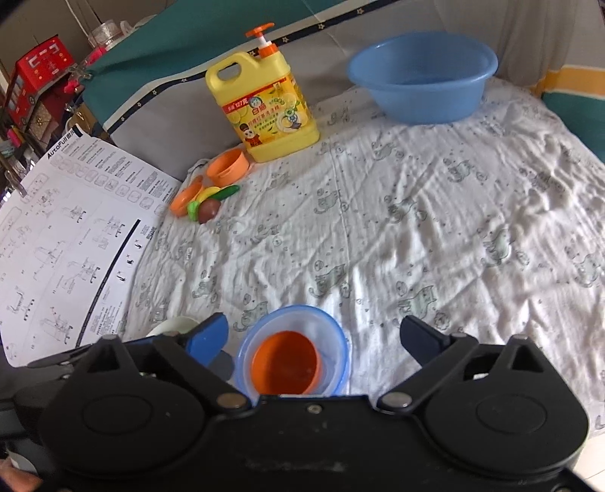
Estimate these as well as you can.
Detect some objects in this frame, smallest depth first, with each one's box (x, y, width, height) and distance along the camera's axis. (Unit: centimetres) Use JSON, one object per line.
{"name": "blue plastic bowl", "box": [234, 305, 116, 99], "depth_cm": 22.6}
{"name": "orange bowl", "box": [250, 331, 71, 64], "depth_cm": 24.2}
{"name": "white bowl", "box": [146, 316, 53, 21], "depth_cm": 34.0}
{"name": "yellow detergent bottle", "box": [205, 23, 115, 139], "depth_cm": 45.5}
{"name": "blue plastic bowl", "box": [348, 31, 150, 94], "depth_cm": 47.9}
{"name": "orange bowl", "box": [206, 148, 44, 40], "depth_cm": 52.8}
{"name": "orange bowl", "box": [169, 175, 34, 42], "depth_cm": 59.6}

